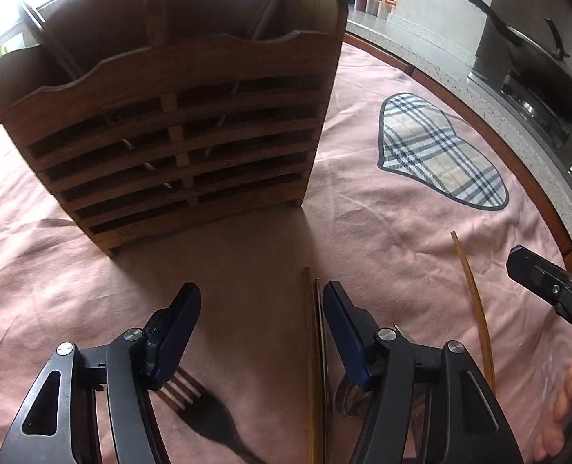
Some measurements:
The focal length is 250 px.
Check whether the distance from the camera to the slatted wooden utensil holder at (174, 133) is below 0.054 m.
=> No
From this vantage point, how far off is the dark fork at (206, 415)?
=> ~0.098 m
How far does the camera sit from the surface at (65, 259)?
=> ~0.124 m
